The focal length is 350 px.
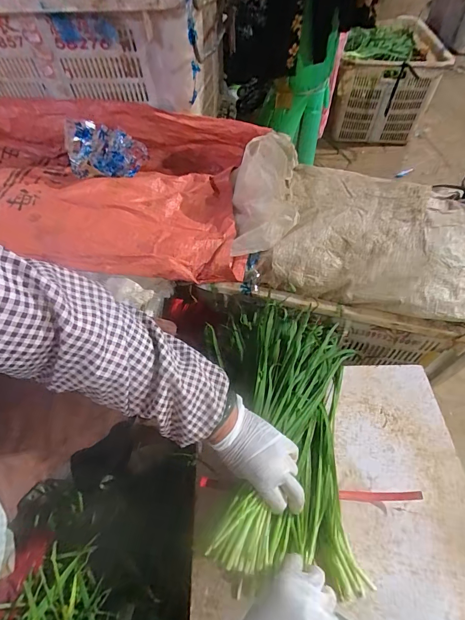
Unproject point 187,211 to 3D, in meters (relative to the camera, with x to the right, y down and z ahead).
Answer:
(-0.099, -0.216, 0.763)

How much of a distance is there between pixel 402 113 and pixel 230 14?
1475 millimetres

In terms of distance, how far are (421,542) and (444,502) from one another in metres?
0.068

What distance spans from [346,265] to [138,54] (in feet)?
1.858

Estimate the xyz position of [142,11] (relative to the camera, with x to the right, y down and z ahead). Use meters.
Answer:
(-0.154, -0.510, 0.597)

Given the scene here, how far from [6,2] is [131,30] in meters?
0.219

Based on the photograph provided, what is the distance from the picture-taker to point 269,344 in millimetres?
603

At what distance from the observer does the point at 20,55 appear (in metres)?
0.700

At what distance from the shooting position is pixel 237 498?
1.440 ft

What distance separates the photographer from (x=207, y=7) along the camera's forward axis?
68.6 centimetres

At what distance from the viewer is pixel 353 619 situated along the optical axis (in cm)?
42.6

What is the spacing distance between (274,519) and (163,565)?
0.224 m

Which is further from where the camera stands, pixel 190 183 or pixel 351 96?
pixel 351 96

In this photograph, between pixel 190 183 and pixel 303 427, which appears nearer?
pixel 303 427

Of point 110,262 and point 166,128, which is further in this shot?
point 166,128

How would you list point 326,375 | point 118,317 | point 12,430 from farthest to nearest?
point 326,375, point 12,430, point 118,317

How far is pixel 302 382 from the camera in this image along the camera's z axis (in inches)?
21.60

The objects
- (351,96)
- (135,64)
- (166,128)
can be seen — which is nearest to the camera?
(135,64)

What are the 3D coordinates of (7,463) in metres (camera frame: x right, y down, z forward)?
(-0.266, 0.181, 0.412)

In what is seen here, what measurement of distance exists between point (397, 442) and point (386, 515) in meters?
0.112

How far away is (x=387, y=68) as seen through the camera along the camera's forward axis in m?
1.687

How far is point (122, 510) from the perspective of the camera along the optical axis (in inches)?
24.72

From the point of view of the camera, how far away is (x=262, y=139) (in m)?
0.731
